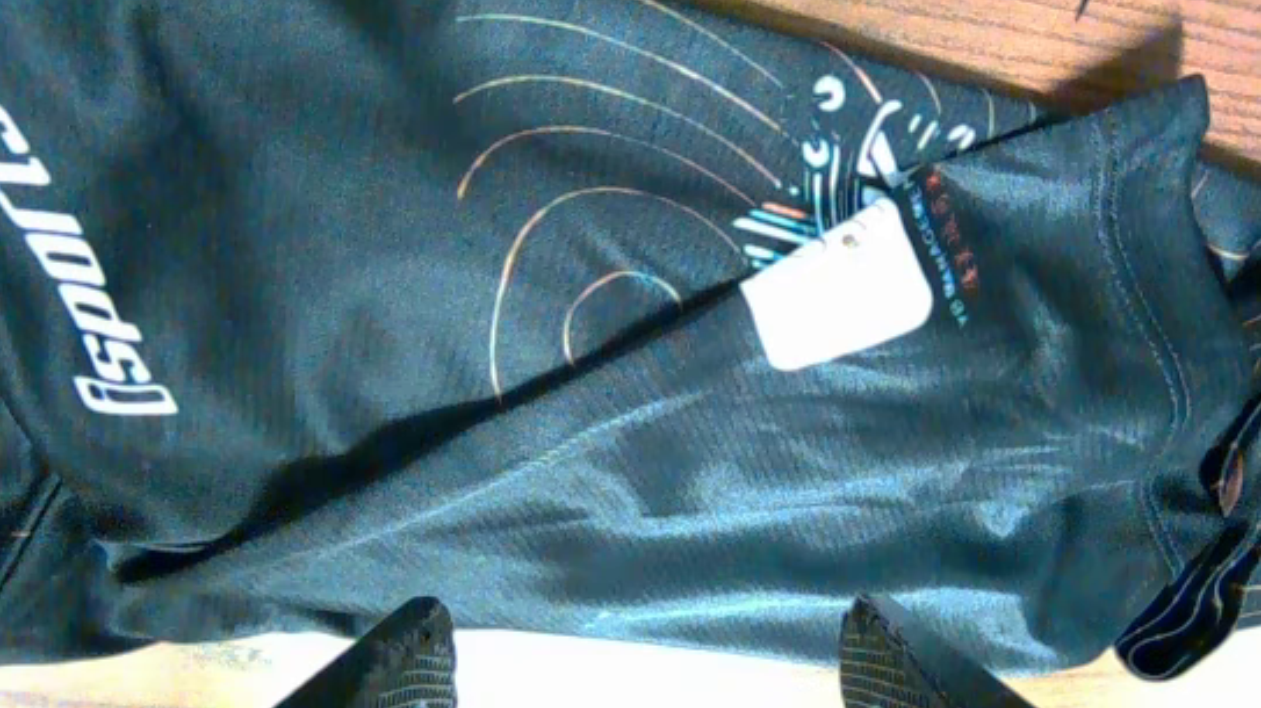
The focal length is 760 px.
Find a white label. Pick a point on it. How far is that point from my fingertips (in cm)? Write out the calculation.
Where the fingertips would meet: at (641, 634), depth ≈ 9.5 cm
White label: at (841, 298), depth ≈ 15.6 cm
Forward = object depth − fingertip depth = 15.6 − 9.5 = 6.1 cm
Right of the fingertips ≈ 4.1 cm
Down from the fingertips ≈ -4.8 cm
Straight-line distance = √(forward² + right² + down²) = √(6.1² + 4.1² + (-4.8)²) = 8.8 cm
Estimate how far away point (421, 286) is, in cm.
14.9
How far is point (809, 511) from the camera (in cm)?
18.5
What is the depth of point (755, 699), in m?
0.276
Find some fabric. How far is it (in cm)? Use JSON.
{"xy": [351, 203], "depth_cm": 13.9}
